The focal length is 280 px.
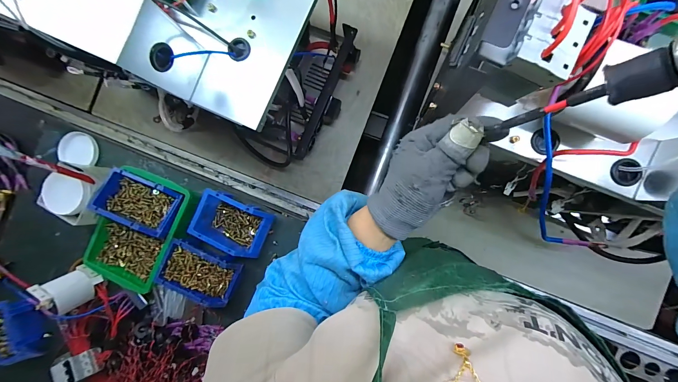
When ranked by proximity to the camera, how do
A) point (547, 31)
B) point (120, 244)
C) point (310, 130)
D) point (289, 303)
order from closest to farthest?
point (547, 31), point (289, 303), point (310, 130), point (120, 244)

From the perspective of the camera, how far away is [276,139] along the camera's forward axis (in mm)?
695

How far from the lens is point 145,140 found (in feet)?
2.490

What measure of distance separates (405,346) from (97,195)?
710 millimetres

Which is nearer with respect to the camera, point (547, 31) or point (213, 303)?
point (547, 31)

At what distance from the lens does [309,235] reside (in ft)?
1.076

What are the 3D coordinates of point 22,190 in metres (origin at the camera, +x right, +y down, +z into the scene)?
(-0.866, -0.002, 0.780)

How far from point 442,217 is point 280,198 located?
15.07 inches

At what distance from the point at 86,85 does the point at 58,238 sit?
1.387 feet

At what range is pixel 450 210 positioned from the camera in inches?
25.11

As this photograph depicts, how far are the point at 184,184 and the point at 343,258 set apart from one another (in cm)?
56.6

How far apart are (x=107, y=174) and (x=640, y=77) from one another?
0.820 m

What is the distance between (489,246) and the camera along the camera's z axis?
64.3 cm

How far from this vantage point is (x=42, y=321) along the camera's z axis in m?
0.675

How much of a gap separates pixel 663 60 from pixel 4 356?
1154 millimetres

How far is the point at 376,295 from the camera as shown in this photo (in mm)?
251

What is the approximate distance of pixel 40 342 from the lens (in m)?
0.707

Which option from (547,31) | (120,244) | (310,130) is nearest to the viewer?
(547,31)

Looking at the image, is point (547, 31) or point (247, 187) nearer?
point (547, 31)

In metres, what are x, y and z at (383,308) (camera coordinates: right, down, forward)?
(0.036, 0.094, 0.229)

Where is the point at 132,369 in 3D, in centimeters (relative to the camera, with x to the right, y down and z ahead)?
(-45.9, 39.7, 63.3)

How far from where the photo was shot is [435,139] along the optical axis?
0.829 feet

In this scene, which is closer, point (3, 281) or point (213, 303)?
point (213, 303)
